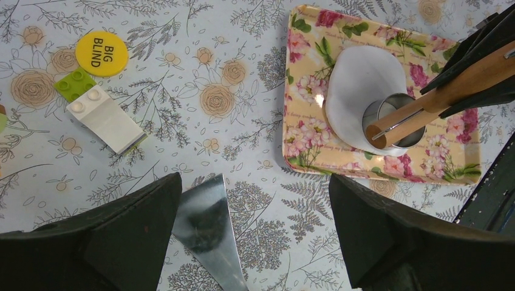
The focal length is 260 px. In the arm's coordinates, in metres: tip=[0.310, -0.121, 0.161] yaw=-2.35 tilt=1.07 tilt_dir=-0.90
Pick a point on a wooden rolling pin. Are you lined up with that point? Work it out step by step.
Wooden rolling pin: at (492, 70)
Spot straight below the gripper: (226, 188)
Offset right in the image ~ 0.189 m
Offset up in the image ~ 0.089 m
Image right, in the arm's axes = (cos(yaw), sin(yaw)) = (cos(-2.35), sin(-2.35)) = (-0.703, -0.711)
Image up, in the arm's axes = (-sin(yaw), cos(yaw)) = (0.711, -0.703)
Move = offset right * image right + offset up * image up = 0.189 * (-0.703, -0.711) + 0.089 * (0.711, -0.703) = (-0.070, -0.197) m
Target = tip + move = (0.310, -0.121) + (-0.070, -0.197) = (0.240, -0.318) m
Length of the move = sqrt((-0.070)**2 + (-0.197)**2) = 0.209 m
Lined up (within 0.02 m)? 0.209 >= 0.02, so no
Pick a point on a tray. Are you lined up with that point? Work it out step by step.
Tray: at (440, 162)
Spot straight below the gripper: (226, 188)
Offset right in the image ~ 0.300 m
Offset up in the image ~ 0.041 m
Image right, in the arm's axes = (cos(yaw), sin(yaw)) = (cos(-2.35), sin(-2.35)) = (-0.703, -0.711)
Image up, in the arm's axes = (-sin(yaw), cos(yaw)) = (0.711, -0.703)
Move = offset right * image right + offset up * image up = 0.300 * (-0.703, -0.711) + 0.041 * (0.711, -0.703) = (-0.182, -0.242) m
Target = tip + move = (0.310, -0.121) + (-0.182, -0.242) = (0.128, -0.363) m
Length of the move = sqrt((-0.182)**2 + (-0.242)**2) = 0.303 m
Lined up (within 0.02 m)? 0.303 >= 0.02, so no
